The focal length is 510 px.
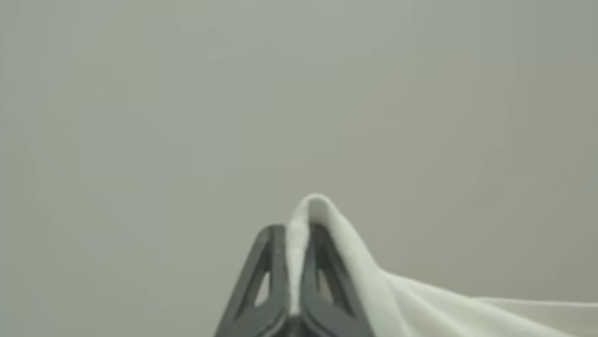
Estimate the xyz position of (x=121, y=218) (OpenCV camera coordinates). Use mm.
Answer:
(-97, 27, 270)

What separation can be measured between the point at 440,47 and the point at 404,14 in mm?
28

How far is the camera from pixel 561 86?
0.319 metres

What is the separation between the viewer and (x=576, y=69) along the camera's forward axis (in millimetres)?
322

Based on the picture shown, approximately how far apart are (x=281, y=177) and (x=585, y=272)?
197 mm

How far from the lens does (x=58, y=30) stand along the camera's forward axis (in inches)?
10.70

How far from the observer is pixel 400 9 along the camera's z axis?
305 millimetres

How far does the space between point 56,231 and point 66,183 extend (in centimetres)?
2.6

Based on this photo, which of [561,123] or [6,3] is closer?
[6,3]

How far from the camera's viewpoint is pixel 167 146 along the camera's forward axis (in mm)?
277

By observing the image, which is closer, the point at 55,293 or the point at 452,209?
the point at 55,293

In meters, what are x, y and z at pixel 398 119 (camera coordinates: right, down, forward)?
(0.057, -0.028, 0.300)

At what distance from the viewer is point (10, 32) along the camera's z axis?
0.268 meters

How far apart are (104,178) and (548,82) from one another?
0.268 metres

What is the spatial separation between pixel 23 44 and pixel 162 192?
10.9cm

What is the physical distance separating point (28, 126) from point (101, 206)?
58 mm

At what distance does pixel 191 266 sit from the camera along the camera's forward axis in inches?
10.78

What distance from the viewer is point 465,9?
312mm

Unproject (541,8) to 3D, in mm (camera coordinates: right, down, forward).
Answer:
(147, -97, 320)

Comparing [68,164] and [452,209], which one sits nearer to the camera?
[68,164]

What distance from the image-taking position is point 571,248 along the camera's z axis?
0.313 meters
